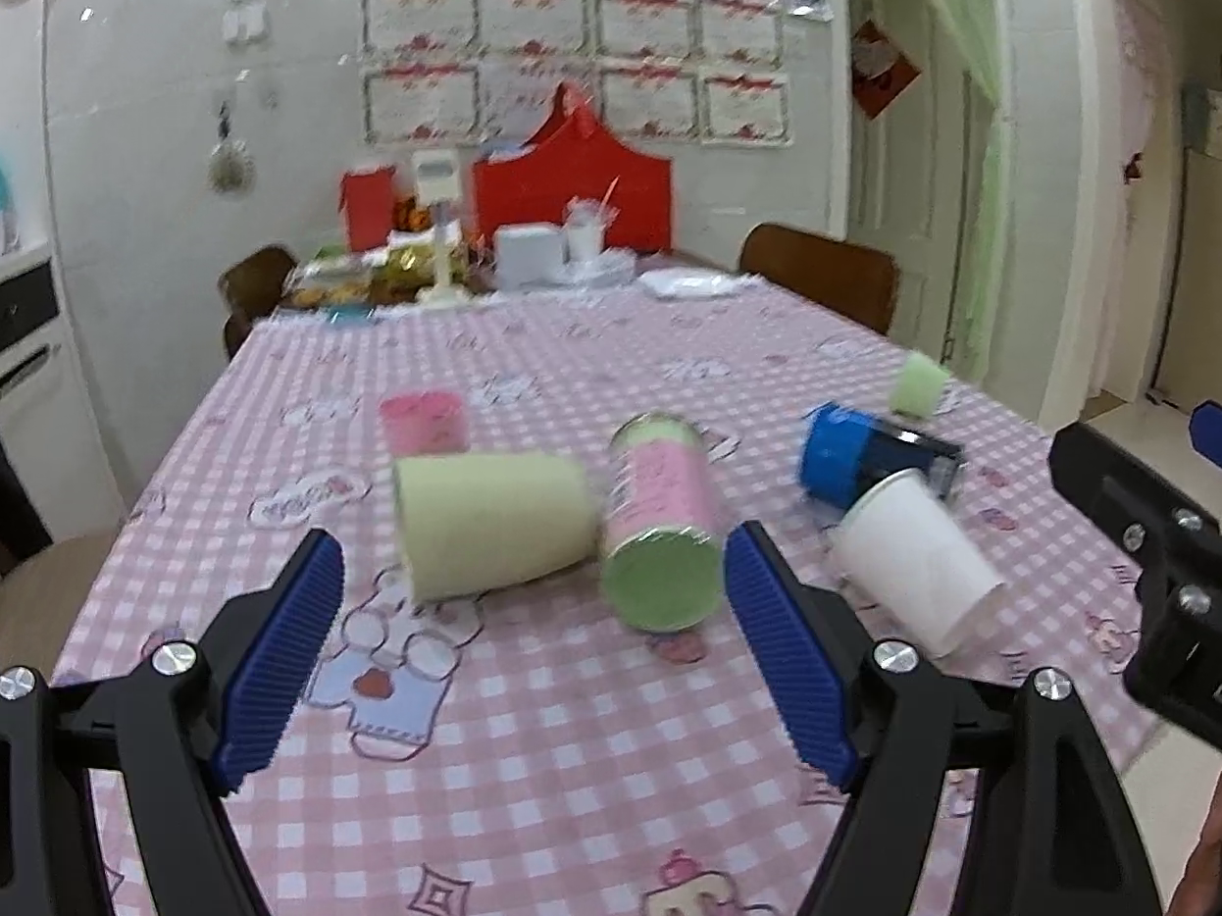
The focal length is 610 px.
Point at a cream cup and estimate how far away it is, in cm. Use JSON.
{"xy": [490, 525], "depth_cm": 29.9}
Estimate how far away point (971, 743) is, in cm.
5.7
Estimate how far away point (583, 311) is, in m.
0.848
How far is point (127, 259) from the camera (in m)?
1.223
